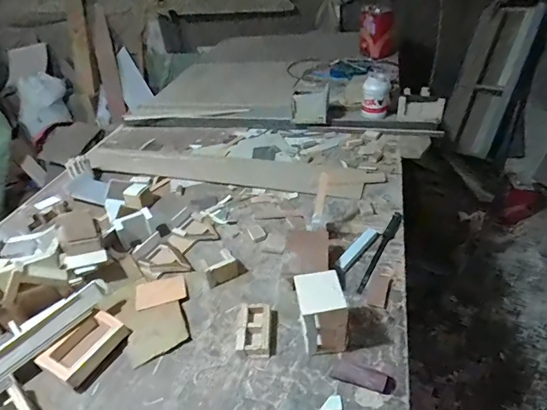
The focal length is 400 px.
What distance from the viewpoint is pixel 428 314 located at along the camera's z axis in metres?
1.773

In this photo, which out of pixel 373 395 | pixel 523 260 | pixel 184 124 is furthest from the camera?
pixel 523 260

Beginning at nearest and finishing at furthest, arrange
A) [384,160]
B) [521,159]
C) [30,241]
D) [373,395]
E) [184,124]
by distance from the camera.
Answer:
1. [373,395]
2. [30,241]
3. [384,160]
4. [184,124]
5. [521,159]

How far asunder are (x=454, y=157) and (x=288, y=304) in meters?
1.904

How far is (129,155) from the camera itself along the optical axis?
1525mm

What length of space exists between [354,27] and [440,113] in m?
1.269

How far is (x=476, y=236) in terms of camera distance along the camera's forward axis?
1977mm

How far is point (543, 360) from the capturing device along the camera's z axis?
64.29 inches

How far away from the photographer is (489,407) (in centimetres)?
146.1

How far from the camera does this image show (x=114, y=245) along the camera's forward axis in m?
1.096

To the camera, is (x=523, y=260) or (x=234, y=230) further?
(x=523, y=260)

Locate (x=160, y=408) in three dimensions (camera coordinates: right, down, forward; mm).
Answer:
(-209, 378, 743)

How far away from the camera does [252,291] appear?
97.0 centimetres

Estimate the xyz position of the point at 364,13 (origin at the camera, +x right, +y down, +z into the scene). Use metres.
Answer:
(0.519, -1.096, 2.292)

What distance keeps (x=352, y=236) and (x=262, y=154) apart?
1.893 feet

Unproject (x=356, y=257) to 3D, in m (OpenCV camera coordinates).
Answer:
(0.206, 0.130, 1.000)

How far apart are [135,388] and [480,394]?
51.68 inches

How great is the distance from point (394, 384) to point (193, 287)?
1.638 feet

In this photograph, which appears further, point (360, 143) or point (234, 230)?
point (360, 143)

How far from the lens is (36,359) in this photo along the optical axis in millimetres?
800

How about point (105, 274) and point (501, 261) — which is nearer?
point (105, 274)

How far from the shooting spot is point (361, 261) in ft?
3.250

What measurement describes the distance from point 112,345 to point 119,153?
88.8cm
